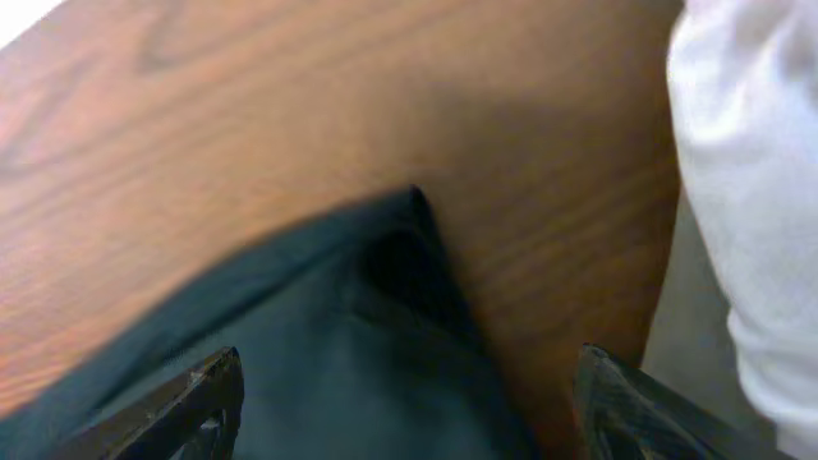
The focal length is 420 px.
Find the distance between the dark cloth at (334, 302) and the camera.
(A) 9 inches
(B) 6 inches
(B) 6 inches
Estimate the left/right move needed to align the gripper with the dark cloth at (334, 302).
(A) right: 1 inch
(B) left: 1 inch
(B) left: 1 inch
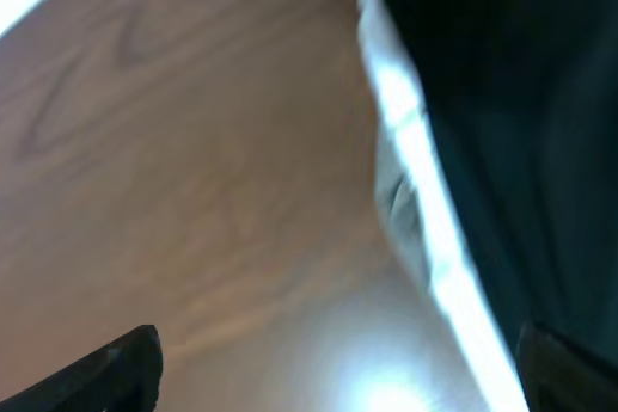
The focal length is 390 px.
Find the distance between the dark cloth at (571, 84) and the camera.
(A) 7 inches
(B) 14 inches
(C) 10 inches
(C) 10 inches
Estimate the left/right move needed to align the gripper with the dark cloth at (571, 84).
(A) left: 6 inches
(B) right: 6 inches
(B) right: 6 inches
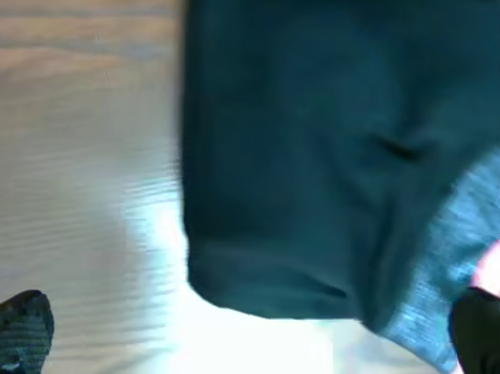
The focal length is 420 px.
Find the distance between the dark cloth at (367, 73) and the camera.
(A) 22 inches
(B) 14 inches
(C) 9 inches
(C) 9 inches
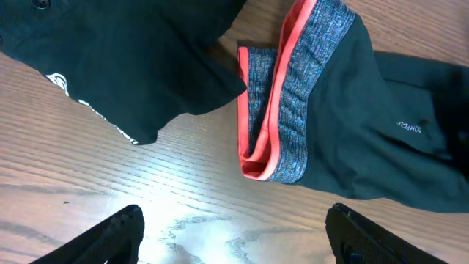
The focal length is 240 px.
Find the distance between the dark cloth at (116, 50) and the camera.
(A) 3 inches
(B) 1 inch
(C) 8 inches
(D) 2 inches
(C) 8 inches
